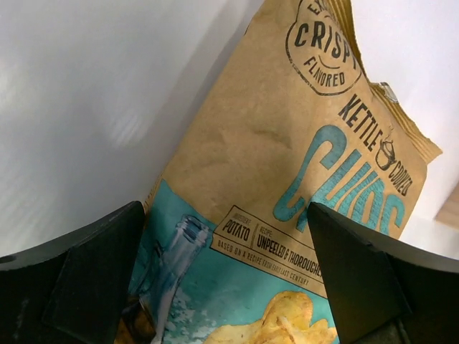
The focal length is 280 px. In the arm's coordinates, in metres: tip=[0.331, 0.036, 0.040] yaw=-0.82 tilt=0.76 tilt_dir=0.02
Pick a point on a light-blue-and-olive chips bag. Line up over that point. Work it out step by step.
Light-blue-and-olive chips bag: pixel (294, 129)
Spot straight below the gripper: (227, 210)
Offset right in the image ≈ 0.020 m
Offset up in the image ≈ 0.045 m
Image right, in the arm's axes = (cos(yaw), sin(yaw)) = (cos(-0.82), sin(-0.82)) = (0.682, -0.731)
Image up, in the arm's axes = (-sin(yaw), cos(yaw)) = (0.731, 0.682)
Move = offset right × image right + offset up × image up = 0.020 × (0.682, -0.731) + 0.045 × (0.731, 0.682) = (0.047, 0.016) m
Target = tip + move = (0.331, 0.036) + (0.047, 0.016) = (0.378, 0.052) m
Length of the move = √(0.047² + 0.016²) = 0.050 m
Lined up before the move (within 0.02 m)? 0.050 ≥ 0.02, so no
